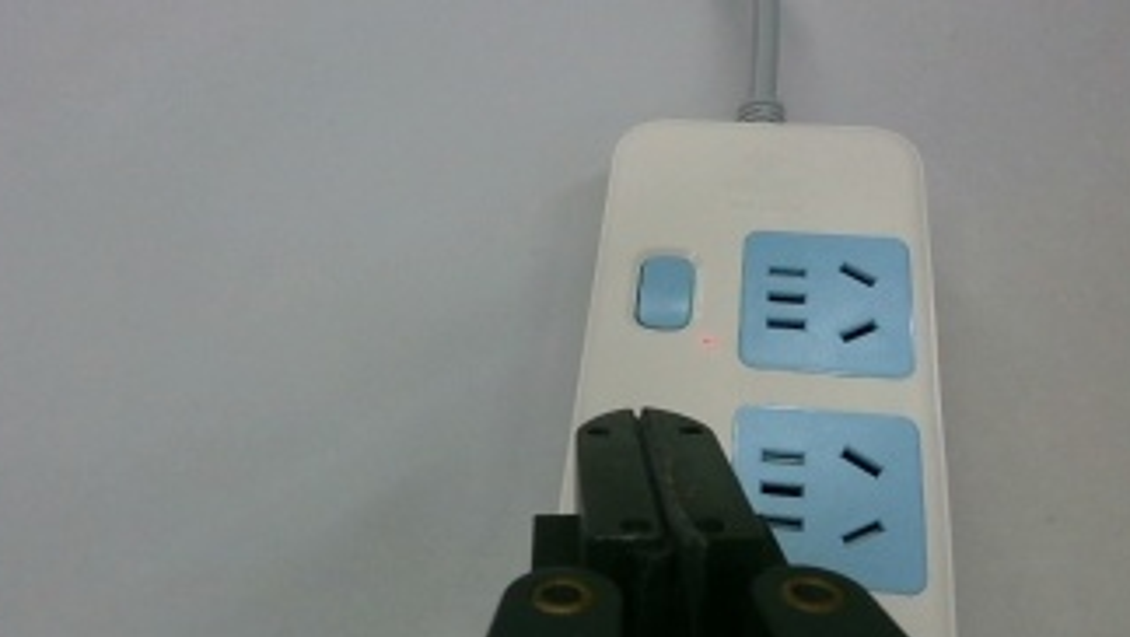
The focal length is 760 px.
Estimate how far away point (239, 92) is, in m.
0.239
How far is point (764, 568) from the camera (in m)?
0.078
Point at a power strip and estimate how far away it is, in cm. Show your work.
Pixel: (760, 316)
Edge pixels: (574, 413), (934, 393)
Apparent span = √((934 − 574)² + (413 − 393)²) = 361 px
Physical span ≈ 6.9 cm
Distance from the camera = focal length × physical span ÷ apparent span = 760 × 6.9 ÷ 361 = 14.5 cm
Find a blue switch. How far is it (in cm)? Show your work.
Pixel: (666, 271)
Edge pixels: (638, 292), (694, 292)
Apparent span = 694 − 638 = 56 px
Physical span ≈ 1.2 cm
Distance from the camera = focal length × physical span ÷ apparent span = 760 × 1.2 ÷ 56 = 16.3 cm
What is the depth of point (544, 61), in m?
0.233
